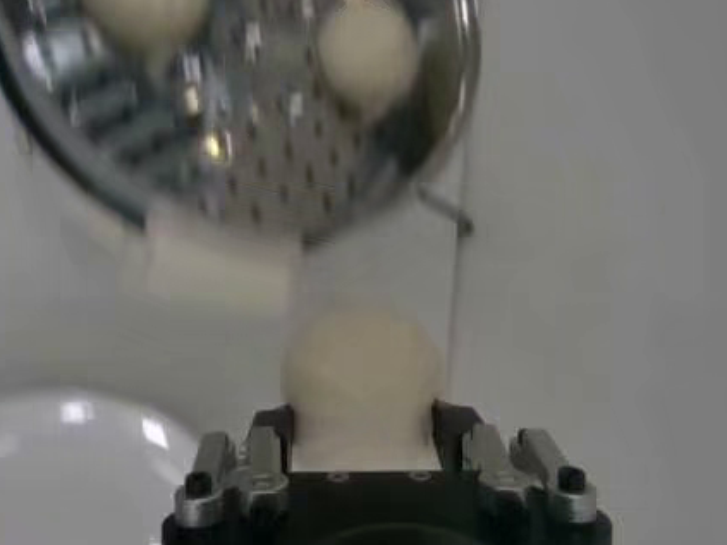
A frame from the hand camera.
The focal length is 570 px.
pixel (284, 157) vs pixel (640, 232) nearer - Pixel (284, 157).
deeper object, pixel (232, 78) vs pixel (167, 454) - Pixel (167, 454).
pixel (640, 232) to pixel (97, 174) straight line - 46.6 cm.
